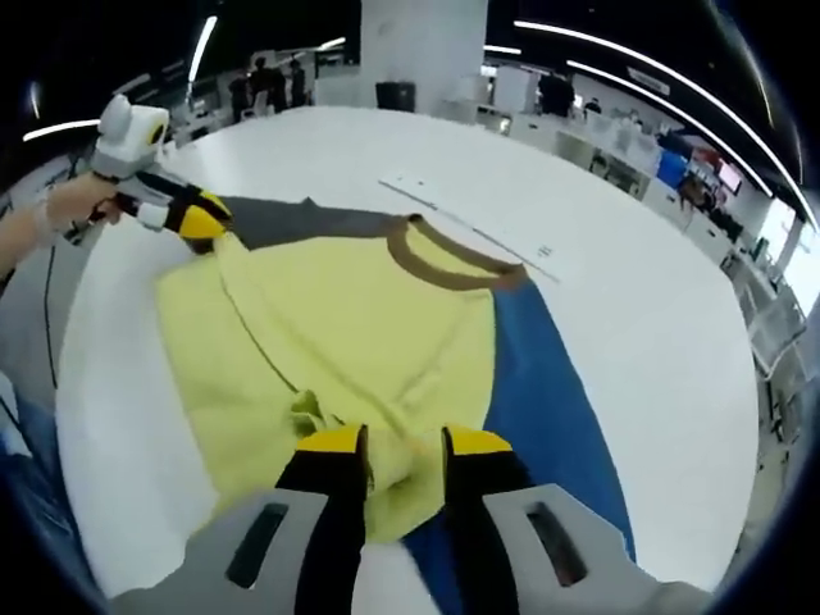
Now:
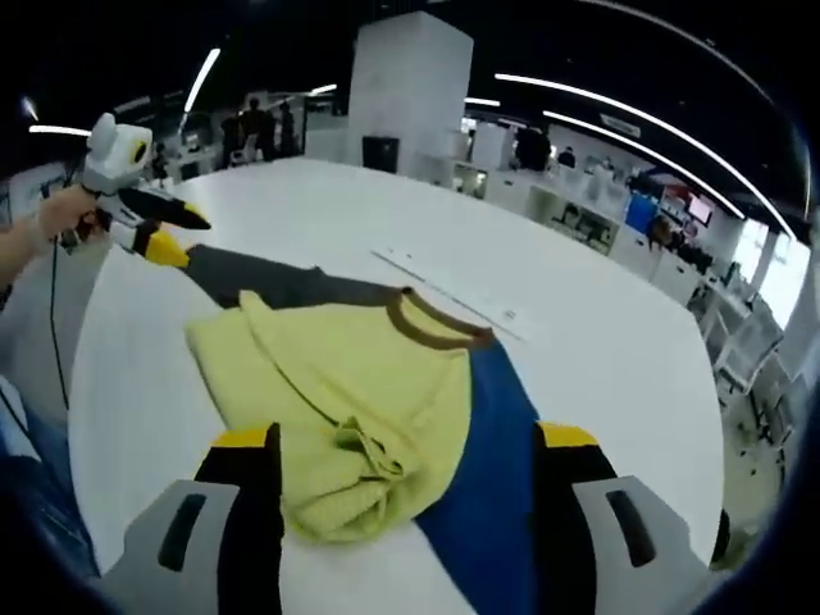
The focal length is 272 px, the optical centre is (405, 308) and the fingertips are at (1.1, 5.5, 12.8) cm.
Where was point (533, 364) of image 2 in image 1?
[575, 312]
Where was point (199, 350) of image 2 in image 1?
[162, 307]
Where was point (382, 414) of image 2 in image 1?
[363, 385]
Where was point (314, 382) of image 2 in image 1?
[284, 341]
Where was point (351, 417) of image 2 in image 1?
[309, 392]
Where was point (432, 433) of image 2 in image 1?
[435, 408]
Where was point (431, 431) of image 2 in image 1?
[432, 405]
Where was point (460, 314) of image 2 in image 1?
[482, 247]
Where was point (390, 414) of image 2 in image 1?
[374, 385]
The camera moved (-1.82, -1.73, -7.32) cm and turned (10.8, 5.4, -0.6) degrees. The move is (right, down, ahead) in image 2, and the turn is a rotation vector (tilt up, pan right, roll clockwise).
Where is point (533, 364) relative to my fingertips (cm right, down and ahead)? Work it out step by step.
In image 1: (575, 312)
Lens distortion: too large to triangulate
Depth by eye ≈ 28.6 cm
Right of the camera ≈ 14.8 cm
Down from the camera ≈ 6.5 cm
From the fingertips = (right, down, depth) − fingertips = (14.8, 6.5, 28.6) − (1.1, 5.5, 12.8) = (13.7, 1.0, 15.8) cm
Between the fingers? no
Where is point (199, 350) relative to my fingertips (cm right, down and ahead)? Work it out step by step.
In image 1: (162, 307)
Lens distortion: too large to triangulate
Depth by eye ≈ 22.9 cm
Right of the camera ≈ -22.2 cm
Down from the camera ≈ 4.5 cm
From the fingertips = (right, down, depth) − fingertips = (-22.2, 4.5, 22.9) − (1.1, 5.5, 12.8) = (-23.3, -1.0, 10.1) cm
Between the fingers? no
